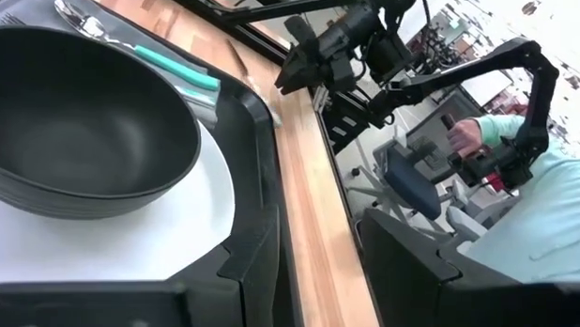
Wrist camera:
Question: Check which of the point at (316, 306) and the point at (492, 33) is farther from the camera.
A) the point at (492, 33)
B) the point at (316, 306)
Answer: A

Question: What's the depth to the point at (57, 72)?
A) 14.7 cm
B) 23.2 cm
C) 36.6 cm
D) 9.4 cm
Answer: B

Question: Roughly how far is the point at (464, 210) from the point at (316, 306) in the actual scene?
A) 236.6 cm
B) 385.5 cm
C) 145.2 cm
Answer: A

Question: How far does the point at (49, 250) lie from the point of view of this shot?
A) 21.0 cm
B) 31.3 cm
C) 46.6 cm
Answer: A

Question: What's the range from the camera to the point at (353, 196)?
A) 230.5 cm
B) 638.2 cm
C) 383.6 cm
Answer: A

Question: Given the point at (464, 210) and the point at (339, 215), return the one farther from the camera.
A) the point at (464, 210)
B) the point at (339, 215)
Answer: A

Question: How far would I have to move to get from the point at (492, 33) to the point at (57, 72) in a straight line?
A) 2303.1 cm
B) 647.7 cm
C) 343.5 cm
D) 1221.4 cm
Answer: B

